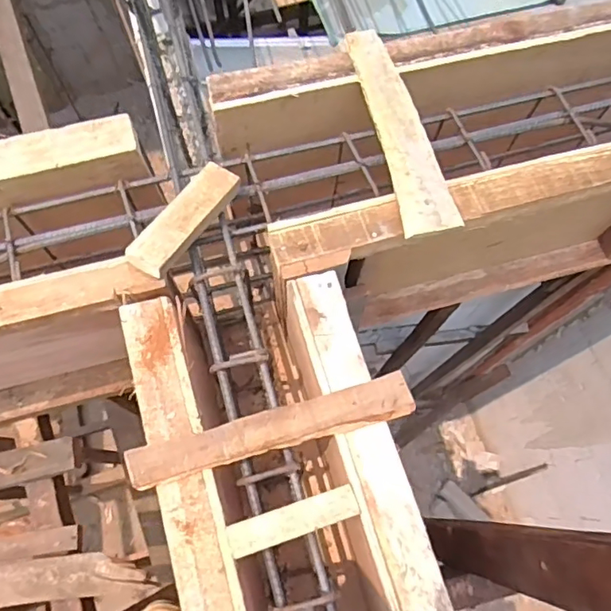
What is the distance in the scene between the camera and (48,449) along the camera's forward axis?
97.0cm

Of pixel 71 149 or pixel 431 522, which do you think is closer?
pixel 71 149

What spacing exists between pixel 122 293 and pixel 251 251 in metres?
0.45

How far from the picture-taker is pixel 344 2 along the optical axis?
257.0cm

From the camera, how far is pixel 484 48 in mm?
853

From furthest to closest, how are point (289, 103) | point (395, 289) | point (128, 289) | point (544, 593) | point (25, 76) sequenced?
point (25, 76), point (395, 289), point (289, 103), point (128, 289), point (544, 593)

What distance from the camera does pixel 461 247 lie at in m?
1.09

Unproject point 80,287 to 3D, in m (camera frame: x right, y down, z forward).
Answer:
(-0.296, -0.024, 0.707)

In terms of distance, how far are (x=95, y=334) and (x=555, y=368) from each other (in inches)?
85.05

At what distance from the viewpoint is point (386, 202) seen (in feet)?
2.55

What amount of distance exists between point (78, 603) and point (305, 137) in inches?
34.80

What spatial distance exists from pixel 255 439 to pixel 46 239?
44.4cm

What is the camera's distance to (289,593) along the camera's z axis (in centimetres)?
84.3

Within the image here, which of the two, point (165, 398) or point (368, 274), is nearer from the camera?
point (165, 398)

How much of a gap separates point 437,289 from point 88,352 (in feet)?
2.33

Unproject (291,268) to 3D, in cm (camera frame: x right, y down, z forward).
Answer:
(-1.9, -5.1, 73.5)

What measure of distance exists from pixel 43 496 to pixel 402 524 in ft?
2.29

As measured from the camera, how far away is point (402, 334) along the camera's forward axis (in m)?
2.17

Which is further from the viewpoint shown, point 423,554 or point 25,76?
point 25,76

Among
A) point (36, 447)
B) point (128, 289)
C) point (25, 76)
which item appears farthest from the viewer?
point (25, 76)

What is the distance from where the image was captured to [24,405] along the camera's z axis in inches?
39.40

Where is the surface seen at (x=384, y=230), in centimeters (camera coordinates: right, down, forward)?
(11.1, -10.5, 75.3)

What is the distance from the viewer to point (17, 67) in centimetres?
221.2
